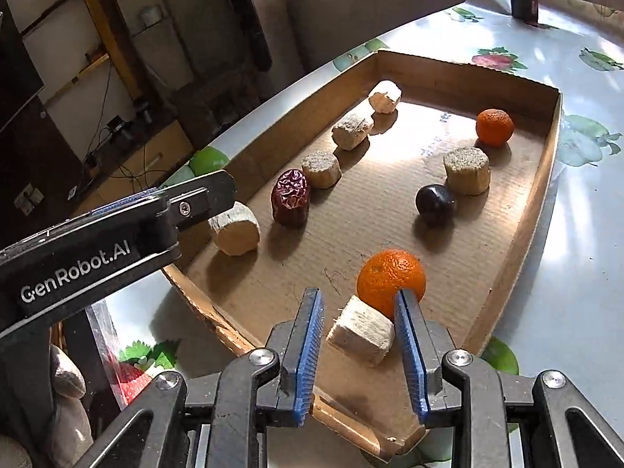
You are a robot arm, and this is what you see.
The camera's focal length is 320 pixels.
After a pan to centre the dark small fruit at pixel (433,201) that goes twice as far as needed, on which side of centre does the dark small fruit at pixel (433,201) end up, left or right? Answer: left
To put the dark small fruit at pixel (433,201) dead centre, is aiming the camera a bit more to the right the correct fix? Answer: yes
